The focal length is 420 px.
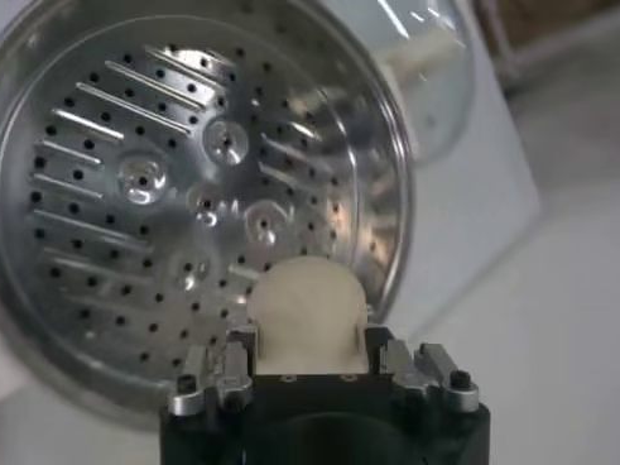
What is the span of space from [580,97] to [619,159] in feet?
1.137

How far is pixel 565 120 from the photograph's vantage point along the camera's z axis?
3.175 feet

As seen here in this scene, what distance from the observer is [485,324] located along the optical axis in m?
0.578

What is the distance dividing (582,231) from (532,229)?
0.077 metres

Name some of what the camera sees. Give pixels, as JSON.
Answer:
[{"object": "baozi", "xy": [306, 316]}]

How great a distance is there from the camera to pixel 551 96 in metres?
1.099

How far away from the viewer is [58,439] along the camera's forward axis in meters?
0.408

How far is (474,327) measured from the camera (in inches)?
22.96

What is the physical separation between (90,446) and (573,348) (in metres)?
0.547

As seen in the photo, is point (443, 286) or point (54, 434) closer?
point (54, 434)

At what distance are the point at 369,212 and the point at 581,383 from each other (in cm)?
30.0

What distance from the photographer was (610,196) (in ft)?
2.224

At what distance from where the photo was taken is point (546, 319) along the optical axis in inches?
21.09

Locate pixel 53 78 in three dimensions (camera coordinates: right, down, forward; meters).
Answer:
(-0.185, -0.111, 0.291)

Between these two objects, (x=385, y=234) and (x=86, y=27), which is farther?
(x=385, y=234)

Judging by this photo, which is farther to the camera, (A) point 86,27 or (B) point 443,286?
(B) point 443,286

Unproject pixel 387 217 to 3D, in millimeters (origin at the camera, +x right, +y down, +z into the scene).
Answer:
(67, -13, 372)

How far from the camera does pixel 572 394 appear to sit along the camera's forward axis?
443 millimetres
